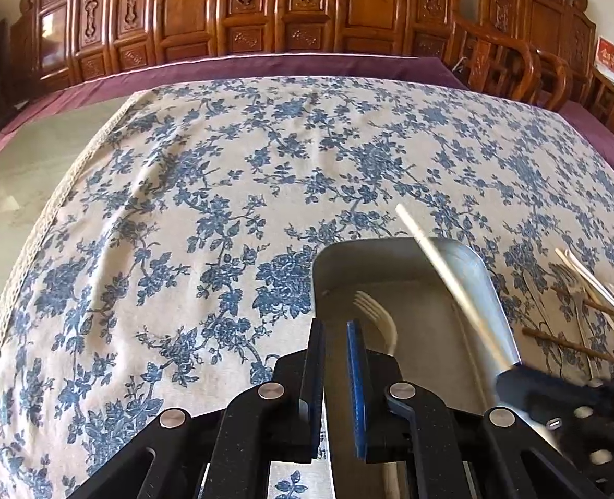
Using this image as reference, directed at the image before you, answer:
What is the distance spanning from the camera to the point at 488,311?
0.616 ft

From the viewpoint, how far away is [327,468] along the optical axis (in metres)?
0.166

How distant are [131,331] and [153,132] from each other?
0.321 meters

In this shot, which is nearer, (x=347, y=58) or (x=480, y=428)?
(x=480, y=428)

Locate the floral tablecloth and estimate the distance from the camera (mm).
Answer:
[234,181], 337 mm

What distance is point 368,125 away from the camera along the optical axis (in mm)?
427

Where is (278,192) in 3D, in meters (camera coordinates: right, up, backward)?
(-0.029, 0.058, -0.326)

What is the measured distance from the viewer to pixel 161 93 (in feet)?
1.692

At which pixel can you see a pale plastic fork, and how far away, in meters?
(379, 317), 0.234 meters

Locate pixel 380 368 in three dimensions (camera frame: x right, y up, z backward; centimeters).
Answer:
(2.2, -3.7, -9.2)

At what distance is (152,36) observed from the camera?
966 millimetres

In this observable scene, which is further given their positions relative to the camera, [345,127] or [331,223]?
[345,127]

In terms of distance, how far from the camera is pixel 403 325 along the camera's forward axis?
229 mm

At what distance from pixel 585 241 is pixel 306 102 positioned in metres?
0.450

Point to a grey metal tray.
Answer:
(486, 284)

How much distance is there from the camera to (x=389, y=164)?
36.5 centimetres

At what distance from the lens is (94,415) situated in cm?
17.7

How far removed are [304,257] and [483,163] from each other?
29.3 centimetres

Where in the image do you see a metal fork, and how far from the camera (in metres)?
[574, 296], 0.241 metres

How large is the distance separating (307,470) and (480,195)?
0.329 meters
